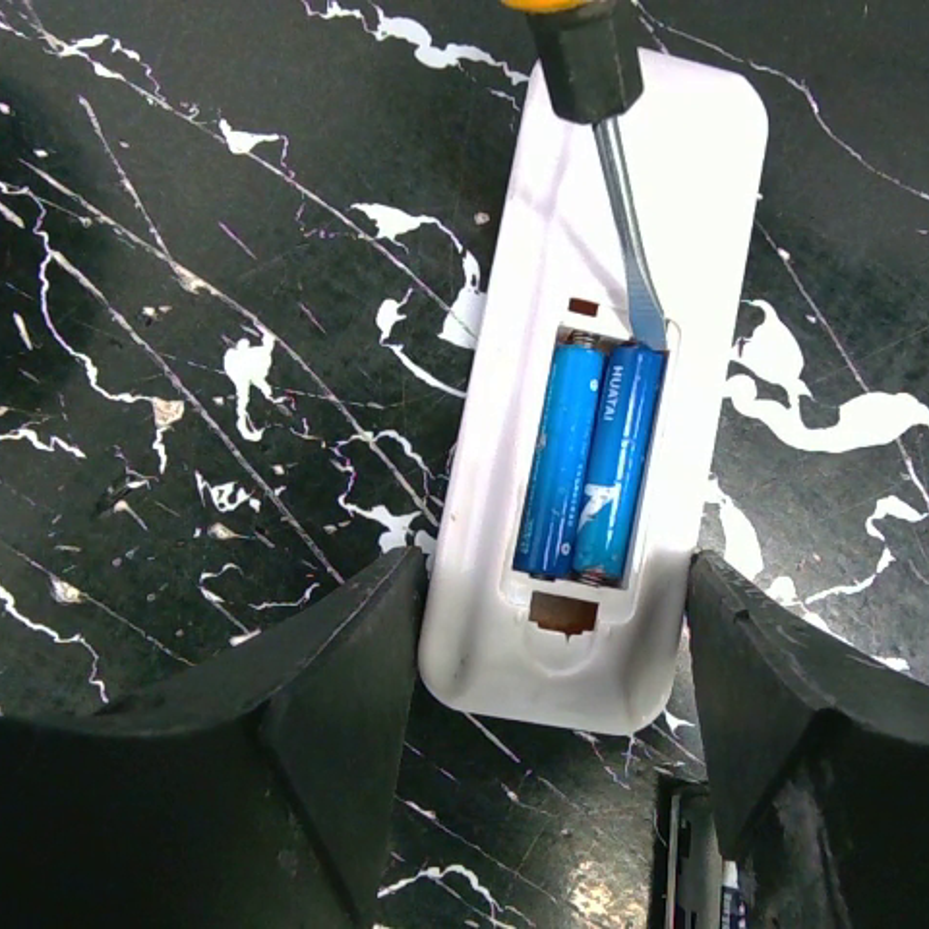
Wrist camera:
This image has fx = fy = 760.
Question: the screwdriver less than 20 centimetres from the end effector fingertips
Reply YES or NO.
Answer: YES.

